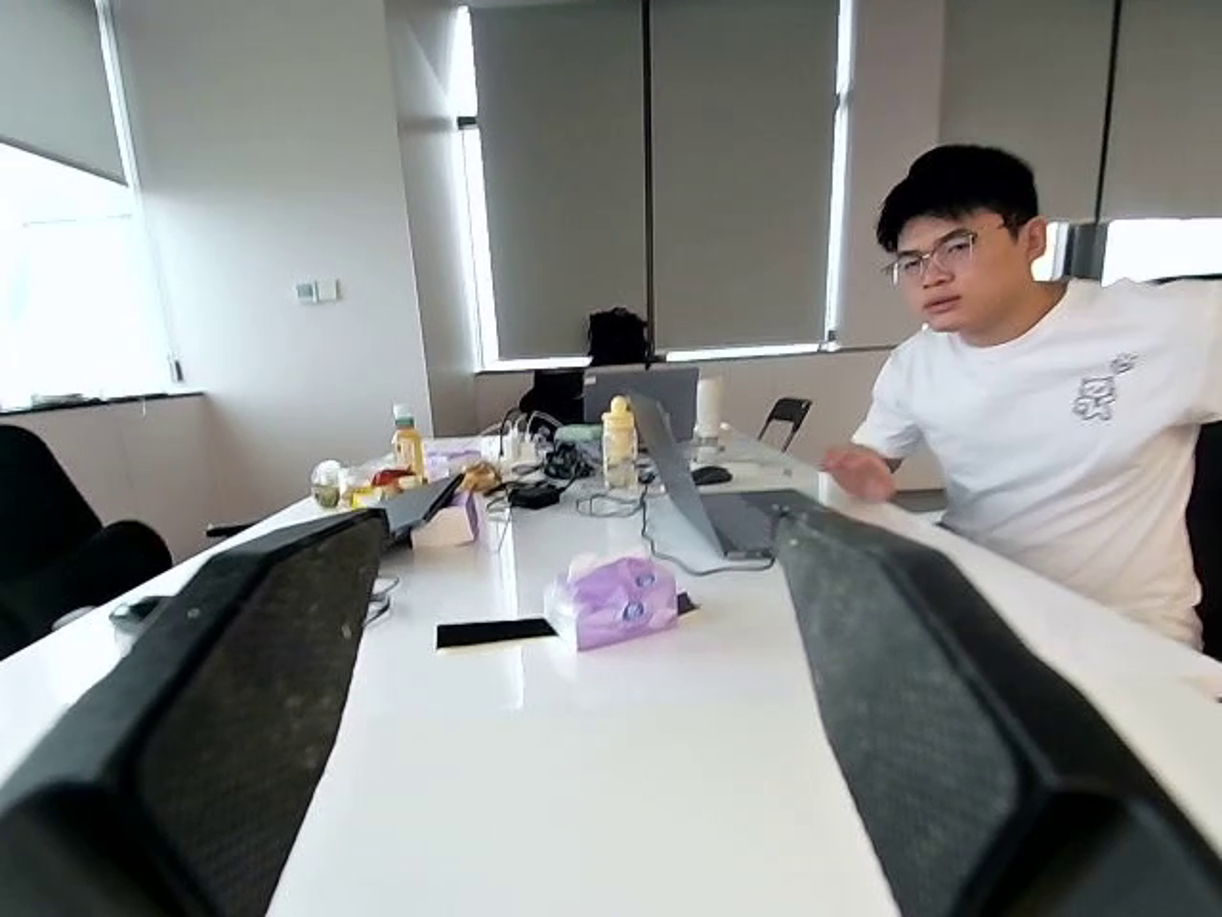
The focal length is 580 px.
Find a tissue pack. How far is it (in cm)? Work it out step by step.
Location: (611, 598)
Opposite edges: (544, 606), (677, 596)
Apparent size = √((677 − 544)² + (606 − 596)²) = 133 px
Real size ≈ 13.8 cm
Distance = focal length × real size ÷ apparent size = 580 × 13.8 ÷ 133 = 60.2 cm
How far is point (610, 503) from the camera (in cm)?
109.0
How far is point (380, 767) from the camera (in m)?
0.418
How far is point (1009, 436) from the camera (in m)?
0.822
